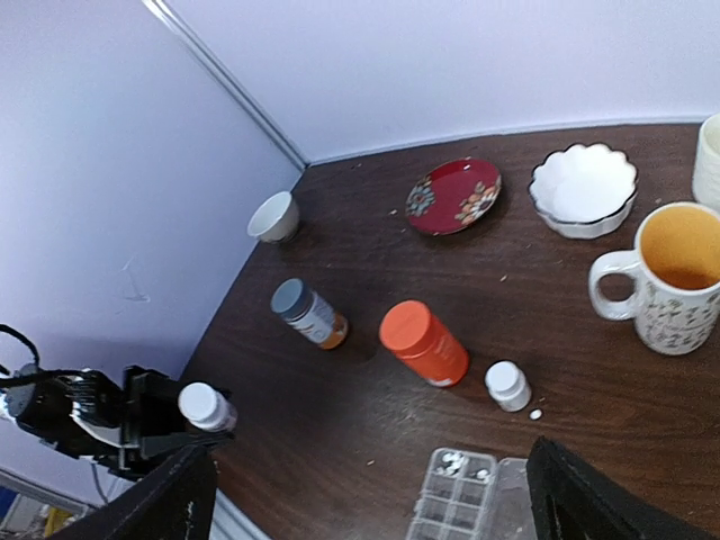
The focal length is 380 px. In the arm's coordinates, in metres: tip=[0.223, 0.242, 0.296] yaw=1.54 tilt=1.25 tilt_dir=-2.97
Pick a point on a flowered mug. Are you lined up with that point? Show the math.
Flowered mug: at (673, 261)
Where the gripper would land if lowered straight down: (535, 520)
Error right in the image ~ 0.194 m
Error up in the image ~ 0.166 m
Image right, in the arm's axes = (cos(yaw), sin(yaw)) = (cos(1.54), sin(1.54)) = (0.031, 1.000)
Image up, in the arm's axes = (-sin(yaw), cos(yaw)) = (-1.000, 0.031)
Move = error right * image right + error up * image up = 0.194 * (0.031, 1.000) + 0.166 * (-1.000, 0.031) = (-0.160, 0.199) m
Target = tip + move = (0.223, 0.242) + (-0.160, 0.199) = (0.063, 0.441) m
Length of the move = sqrt((-0.160)**2 + 0.199**2) = 0.255 m
Lined up (within 0.02 m)? 0.255 >= 0.02, so no
